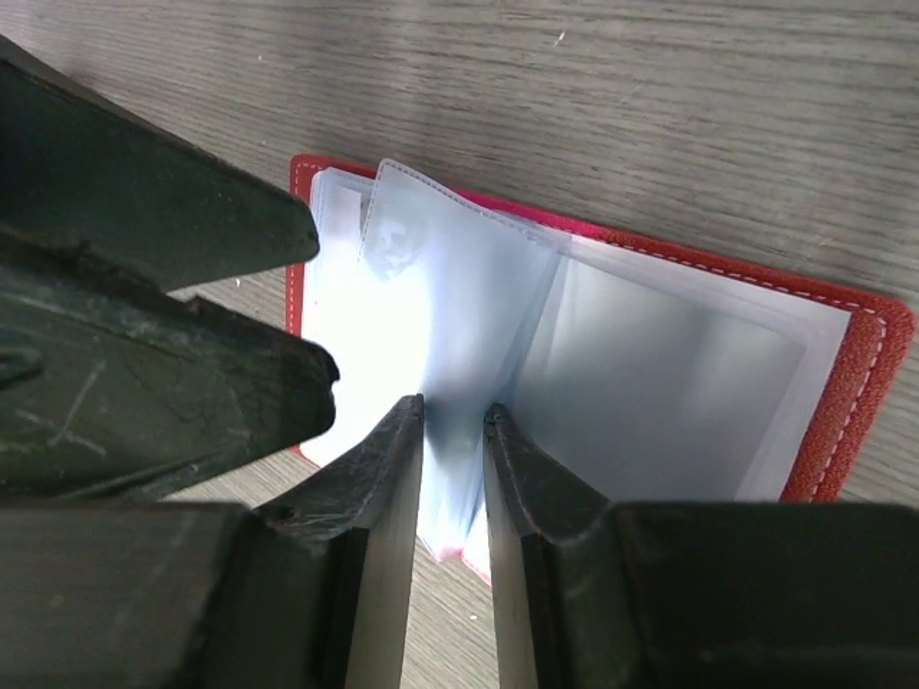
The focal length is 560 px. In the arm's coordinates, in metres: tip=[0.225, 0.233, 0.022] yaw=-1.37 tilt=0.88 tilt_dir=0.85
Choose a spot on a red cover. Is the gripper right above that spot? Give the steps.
Red cover: at (882, 323)
Going straight down, the gripper lands at: (451, 411)
Offset right in the picture ≈ 0.089 m
Offset up in the picture ≈ 0.033 m
Picture right, in the arm's axes = (cos(yaw), sin(yaw)) = (cos(-1.37), sin(-1.37)) = (0.199, -0.980)
Picture up, in the arm's axes = (-sin(yaw), cos(yaw)) = (0.980, 0.199)
Move = offset right * picture right + offset up * picture up = 0.089 * (0.199, -0.980) + 0.033 * (0.980, 0.199) = (0.050, -0.081) m
New position = tip + move = (0.225, 0.233) + (0.050, -0.081) = (0.275, 0.152) m
Length of the move = sqrt(0.050^2 + (-0.081)^2) = 0.095 m
Lined up (within 0.02 m)? 0.095 >= 0.02, so no
